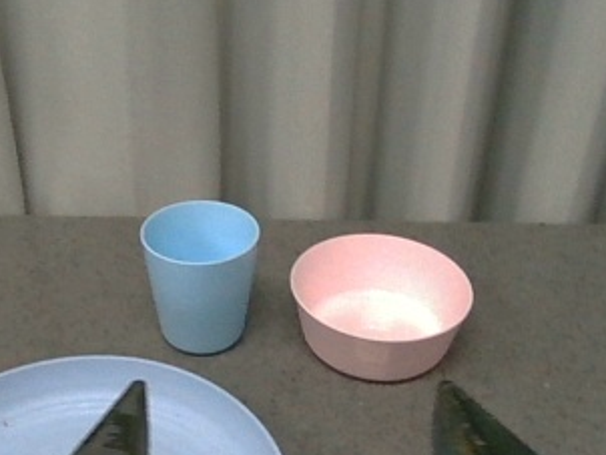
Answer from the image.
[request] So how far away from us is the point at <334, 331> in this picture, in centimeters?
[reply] 50.4 centimeters.
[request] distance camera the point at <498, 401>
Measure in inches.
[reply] 20.4 inches.
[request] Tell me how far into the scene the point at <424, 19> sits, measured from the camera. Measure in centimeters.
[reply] 64.9 centimeters.
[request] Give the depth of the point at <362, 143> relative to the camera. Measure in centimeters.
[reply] 71.0 centimeters.
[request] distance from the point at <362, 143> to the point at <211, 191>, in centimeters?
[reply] 13.8 centimeters.
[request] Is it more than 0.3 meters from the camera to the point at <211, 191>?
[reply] Yes.
